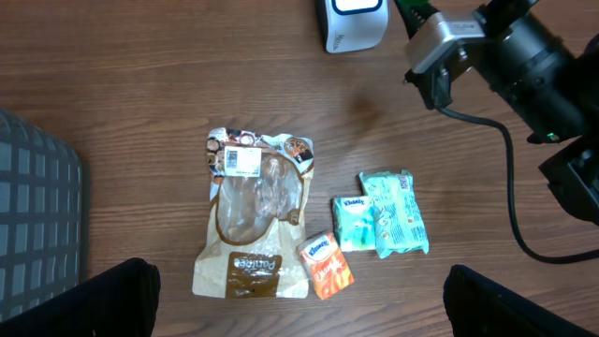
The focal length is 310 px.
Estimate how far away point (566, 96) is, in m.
0.246
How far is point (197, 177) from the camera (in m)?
0.435
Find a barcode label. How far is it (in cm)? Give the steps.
Location: (241, 157)
Edges: (225, 161), (260, 161)
Size in the image = 260 - 225 = 35 px
Actual size ≈ 4.7 cm
Distance from the camera = focal length × actual size / size in the image = 310 × 4.7 / 35 = 41.6 cm
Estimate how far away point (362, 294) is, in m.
0.430
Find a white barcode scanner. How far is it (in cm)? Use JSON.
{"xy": [352, 19], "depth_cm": 41.9}
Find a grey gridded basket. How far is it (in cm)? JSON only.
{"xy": [42, 172], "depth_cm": 30.9}
